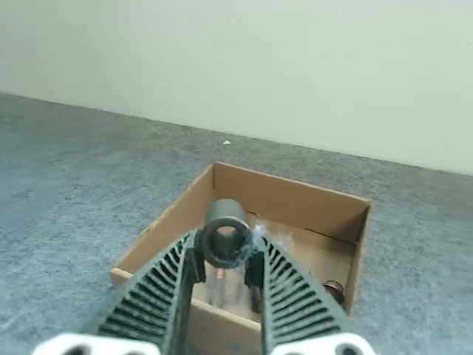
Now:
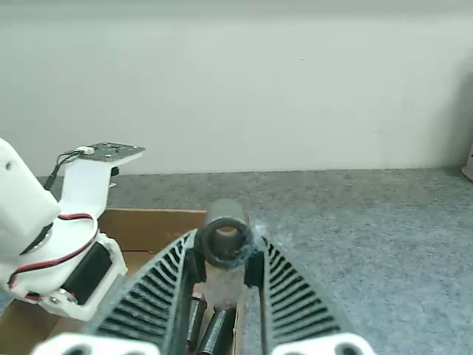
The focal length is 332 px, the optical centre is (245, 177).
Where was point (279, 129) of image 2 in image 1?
[412, 117]
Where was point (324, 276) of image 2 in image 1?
[441, 289]
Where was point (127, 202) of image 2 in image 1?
[238, 162]
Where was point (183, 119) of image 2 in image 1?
[308, 89]
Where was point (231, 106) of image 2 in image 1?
[364, 84]
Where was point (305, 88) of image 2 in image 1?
[457, 76]
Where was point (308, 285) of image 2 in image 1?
on the gripper
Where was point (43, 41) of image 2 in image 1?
out of view
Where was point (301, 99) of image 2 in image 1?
[449, 88]
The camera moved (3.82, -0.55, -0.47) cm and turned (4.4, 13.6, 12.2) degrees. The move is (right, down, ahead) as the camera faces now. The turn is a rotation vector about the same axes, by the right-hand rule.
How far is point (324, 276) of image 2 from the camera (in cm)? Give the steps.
Same point in image 1: (441, 289)
Lens distortion: small
Without the rotation = (441, 289) rotated by (-4.4, -13.6, -12.2) degrees = (369, 271)
Disparity in x = 369 − 324 = 45 px
Pixels from centre = 369 − 245 = 124 px
Depth = (focal length × move right − pixels from centre × move ahead) / disparity = (332 × 3.82 − 124 × (-0.47)) / 45 = (1268.24 − (-58.28)) / 45 = 1326.52 / 45 = 29.5 cm
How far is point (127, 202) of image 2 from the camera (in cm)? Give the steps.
Same point in image 1: (238, 162)
Lens distortion: small
Without the rotation = (238, 162) rotated by (-4.4, -13.6, -12.2) degrees = (157, 198)
Disparity in x = 157 − 127 = 30 px
Pixels from centre = 157 − 245 = -88 px
Depth = (focal length × move right − pixels from centre × move ahead) / disparity = (332 × 3.82 − (-88) × (-0.47)) / 30 = (1268.24 − 41.36) / 30 = 1226.88 / 30 = 40.9 cm
